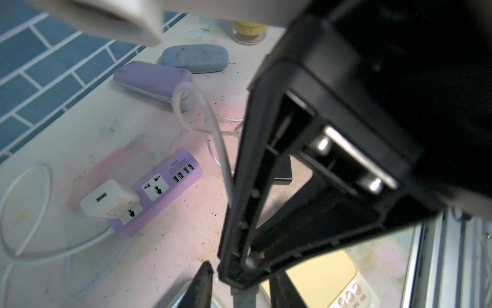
1. right or left: gripper position relative to the white charger at pixel (109, 198) in the photo?
right
2. I need the purple power strip at pixel (159, 192) lined up with the gripper without moving the gripper. Should I move it left or right, as it appears in the image?
right
